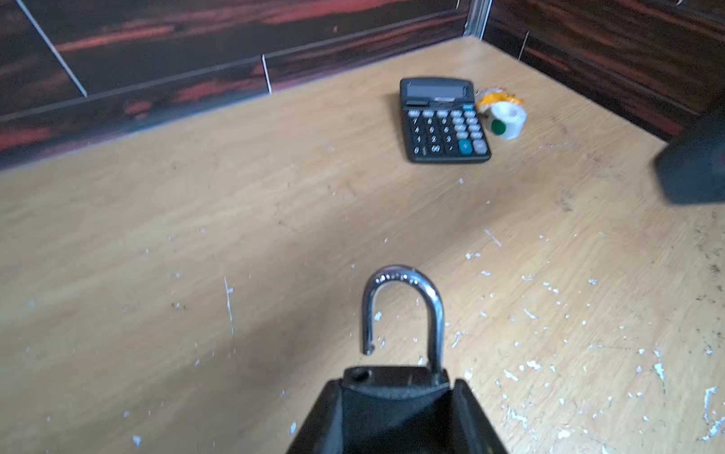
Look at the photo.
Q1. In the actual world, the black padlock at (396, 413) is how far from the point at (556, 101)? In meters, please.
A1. About 0.607 m

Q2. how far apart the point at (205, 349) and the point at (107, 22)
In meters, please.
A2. About 0.372 m

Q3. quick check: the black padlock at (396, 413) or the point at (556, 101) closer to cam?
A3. The black padlock at (396, 413)

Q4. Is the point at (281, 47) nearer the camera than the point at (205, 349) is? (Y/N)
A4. N

